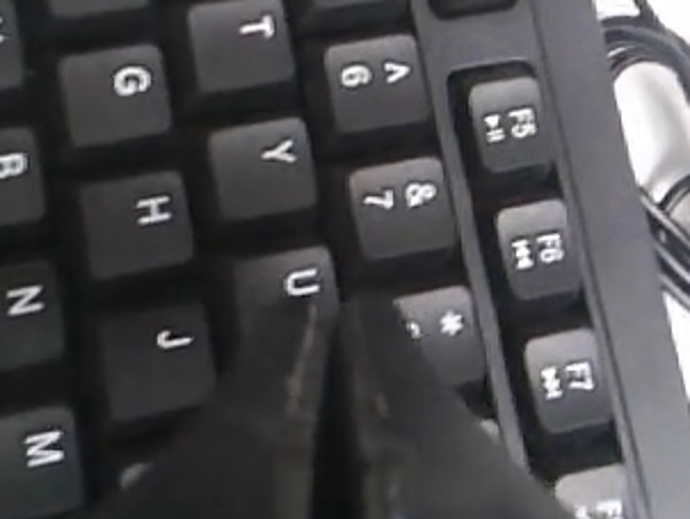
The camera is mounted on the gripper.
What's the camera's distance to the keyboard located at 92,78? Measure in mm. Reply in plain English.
The keyboard located at 92,78 sits 156 millimetres from the camera.
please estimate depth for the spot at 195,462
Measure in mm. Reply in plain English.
By my estimate, the spot at 195,462 is 83 millimetres from the camera.
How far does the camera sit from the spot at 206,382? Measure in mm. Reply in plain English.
The camera depth at the spot at 206,382 is 157 millimetres.
